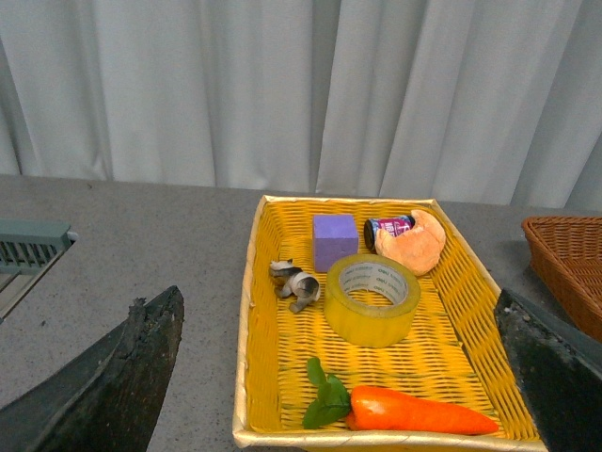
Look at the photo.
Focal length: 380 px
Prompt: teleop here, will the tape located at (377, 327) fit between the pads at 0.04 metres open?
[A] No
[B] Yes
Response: A

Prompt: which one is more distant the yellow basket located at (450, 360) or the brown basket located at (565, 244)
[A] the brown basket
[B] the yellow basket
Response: A

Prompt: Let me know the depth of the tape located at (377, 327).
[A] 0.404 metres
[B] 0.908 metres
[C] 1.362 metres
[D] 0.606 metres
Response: A

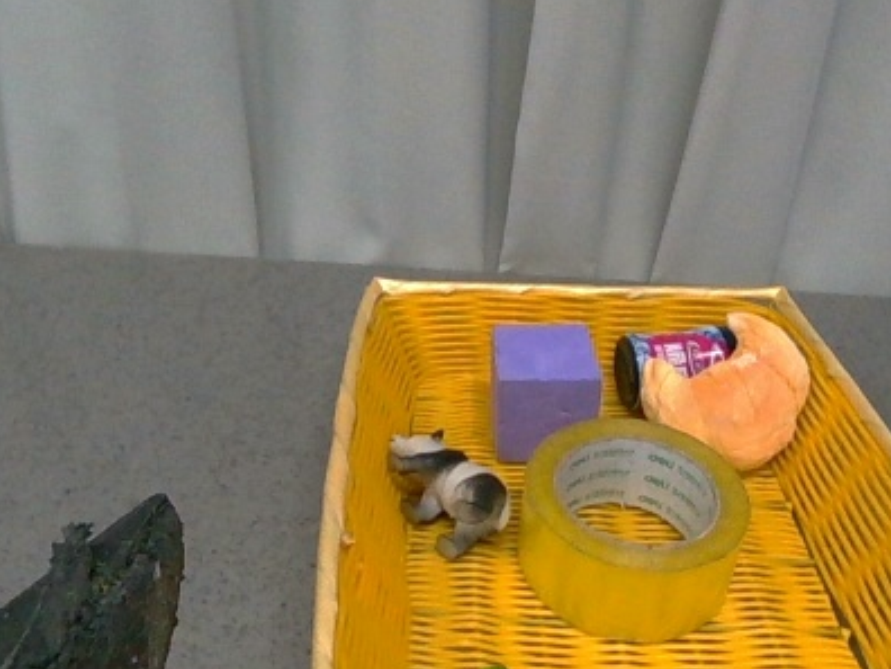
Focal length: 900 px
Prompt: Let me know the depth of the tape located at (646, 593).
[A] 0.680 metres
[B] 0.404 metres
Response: B

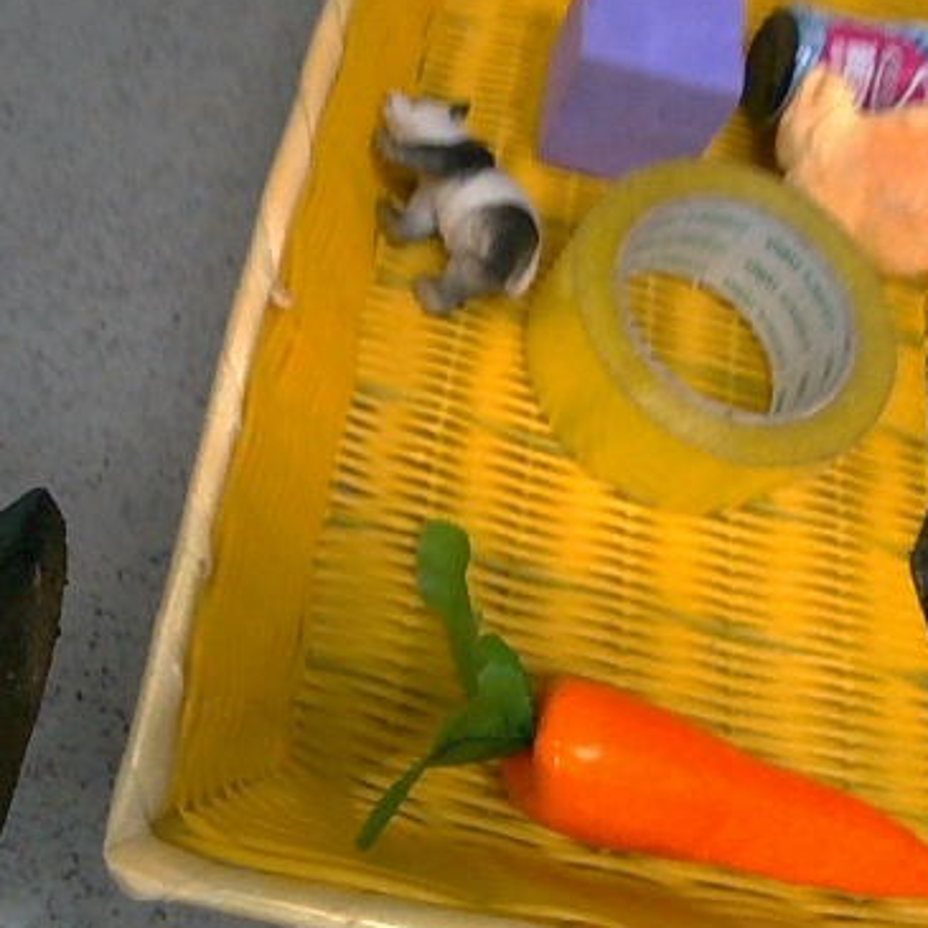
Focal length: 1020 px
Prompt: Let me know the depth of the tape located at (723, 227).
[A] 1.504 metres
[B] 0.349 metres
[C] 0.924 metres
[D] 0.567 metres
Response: B

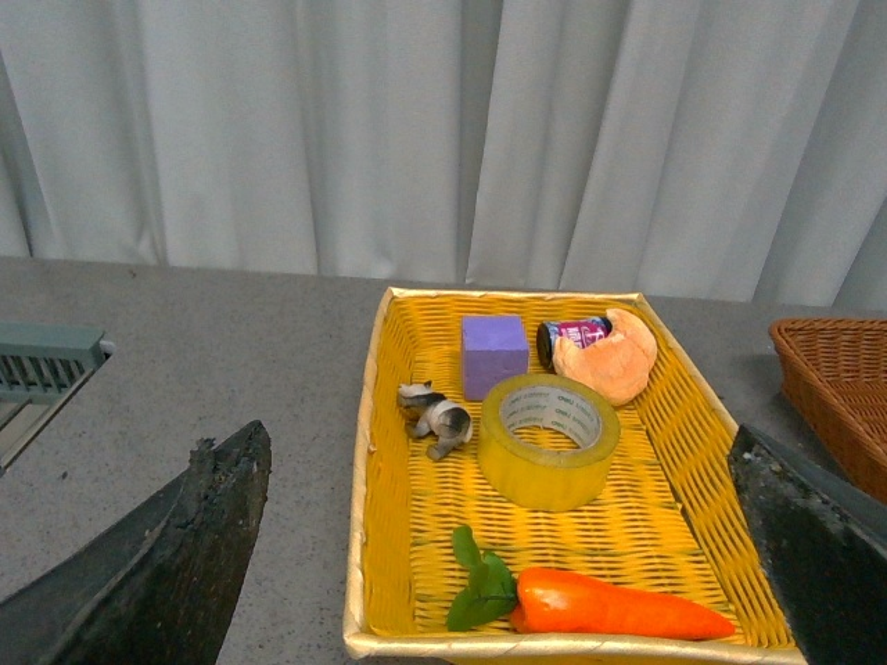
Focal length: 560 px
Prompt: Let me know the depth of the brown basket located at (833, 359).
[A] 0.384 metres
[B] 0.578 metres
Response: B

